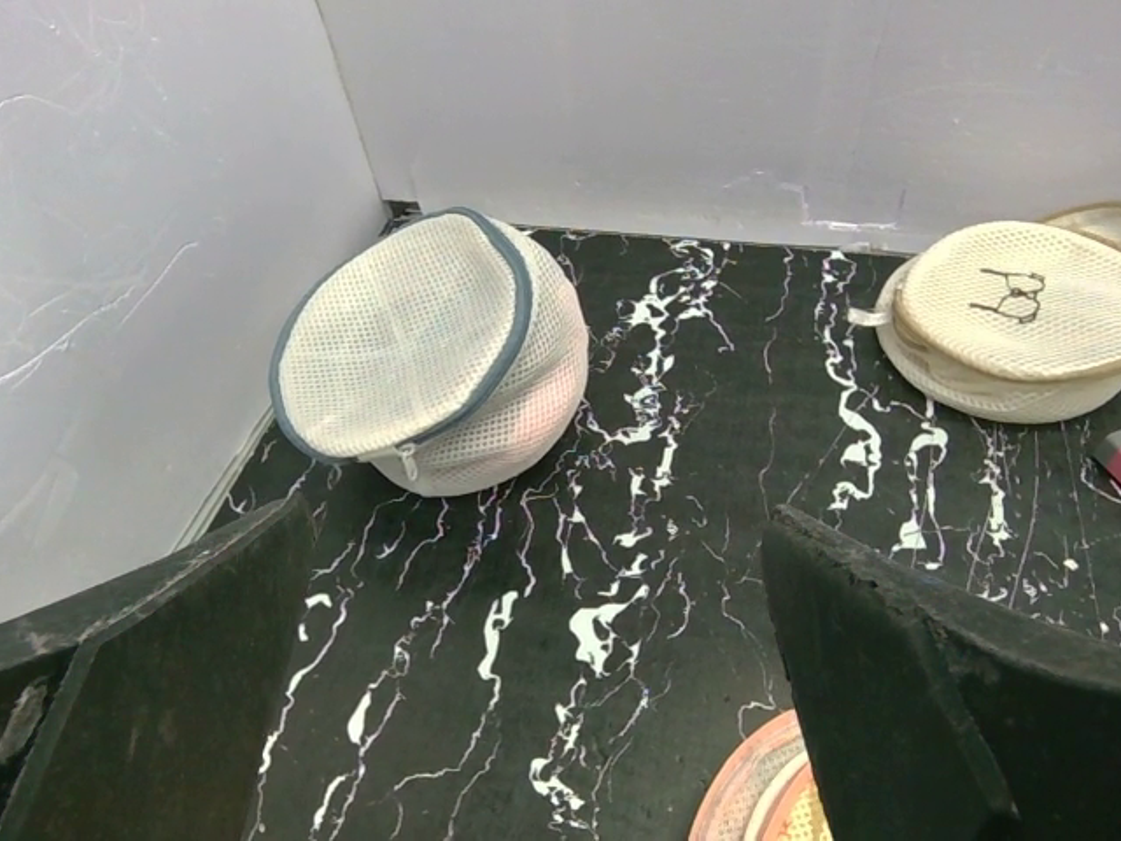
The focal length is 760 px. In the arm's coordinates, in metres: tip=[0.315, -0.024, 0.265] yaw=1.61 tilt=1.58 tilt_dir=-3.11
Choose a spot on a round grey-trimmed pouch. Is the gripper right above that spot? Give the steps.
Round grey-trimmed pouch: at (428, 353)
Going straight down, the gripper lands at: (598, 834)
Error right in the image ≈ -0.079 m
Error up in the image ≈ 0.220 m
Image right, in the arm's axes = (cos(yaw), sin(yaw)) = (cos(1.61), sin(1.61)) = (-0.039, 0.999)
Image up, in the arm's axes = (-sin(yaw), cos(yaw)) = (-0.999, -0.039)
Move = error right * image right + error up * image up = -0.079 * (-0.039, 0.999) + 0.220 * (-0.999, -0.039) = (-0.217, -0.088) m
Target = tip + move = (0.315, -0.024) + (-0.217, -0.088) = (0.098, -0.112) m
Length of the move = sqrt((-0.217)^2 + (-0.088)^2) = 0.234 m
Lined up (within 0.02 m)? 0.234 >= 0.02, so no
